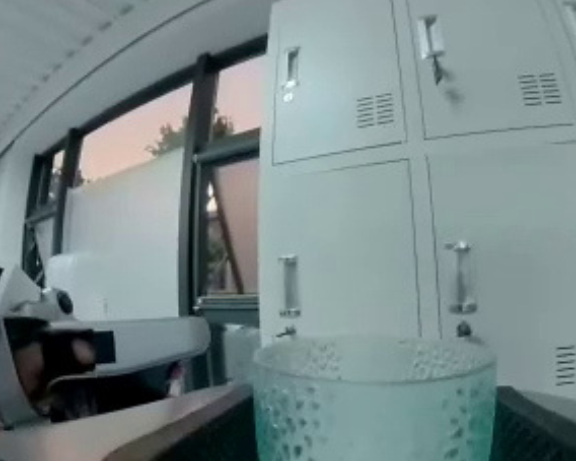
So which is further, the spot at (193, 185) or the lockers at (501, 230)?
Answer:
the spot at (193, 185)
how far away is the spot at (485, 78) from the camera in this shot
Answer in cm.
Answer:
around 41 centimeters
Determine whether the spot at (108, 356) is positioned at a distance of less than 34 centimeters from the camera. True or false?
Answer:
true
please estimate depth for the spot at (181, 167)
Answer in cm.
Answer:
around 183 centimeters
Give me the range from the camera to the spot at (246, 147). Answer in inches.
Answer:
around 61 inches
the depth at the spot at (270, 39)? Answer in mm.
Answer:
around 662 millimeters
